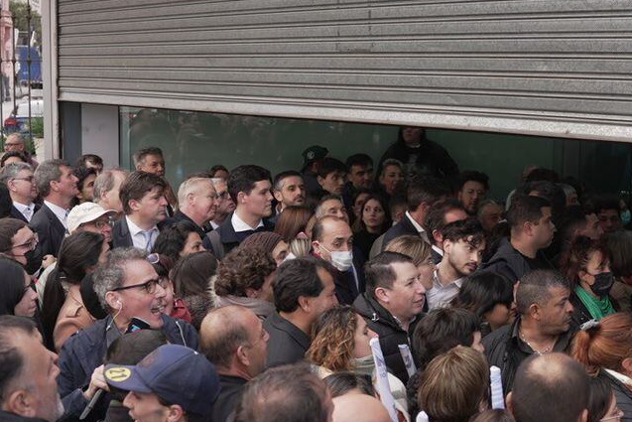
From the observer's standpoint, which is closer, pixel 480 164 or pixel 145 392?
pixel 145 392

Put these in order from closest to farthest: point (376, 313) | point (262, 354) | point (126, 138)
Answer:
point (262, 354) < point (376, 313) < point (126, 138)

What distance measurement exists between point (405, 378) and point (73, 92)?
6381mm

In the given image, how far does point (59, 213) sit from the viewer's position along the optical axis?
812cm

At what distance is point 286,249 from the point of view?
6.20m

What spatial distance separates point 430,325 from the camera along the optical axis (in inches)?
177

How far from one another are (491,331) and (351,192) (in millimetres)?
4410

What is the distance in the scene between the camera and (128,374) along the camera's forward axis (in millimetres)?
3397

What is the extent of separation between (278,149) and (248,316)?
6678 millimetres

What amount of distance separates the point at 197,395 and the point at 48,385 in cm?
45

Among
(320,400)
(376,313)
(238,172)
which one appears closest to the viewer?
(320,400)

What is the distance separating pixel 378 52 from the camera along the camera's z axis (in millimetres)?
6226

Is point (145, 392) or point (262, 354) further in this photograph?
point (262, 354)

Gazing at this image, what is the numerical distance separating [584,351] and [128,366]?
1764mm

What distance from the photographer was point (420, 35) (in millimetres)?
5923

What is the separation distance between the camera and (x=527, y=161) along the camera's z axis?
10744 millimetres

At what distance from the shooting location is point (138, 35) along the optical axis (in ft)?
29.5

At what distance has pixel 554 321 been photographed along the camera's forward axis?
14.5 feet

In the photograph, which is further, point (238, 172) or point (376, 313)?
point (238, 172)

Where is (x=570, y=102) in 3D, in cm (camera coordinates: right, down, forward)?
(127, -54, 501)

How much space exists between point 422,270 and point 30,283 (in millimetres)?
2062

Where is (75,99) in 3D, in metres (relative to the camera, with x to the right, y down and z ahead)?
(-2.30, -1.07, 10.34)

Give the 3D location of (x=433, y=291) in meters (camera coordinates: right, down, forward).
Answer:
(0.66, 0.45, 5.77)
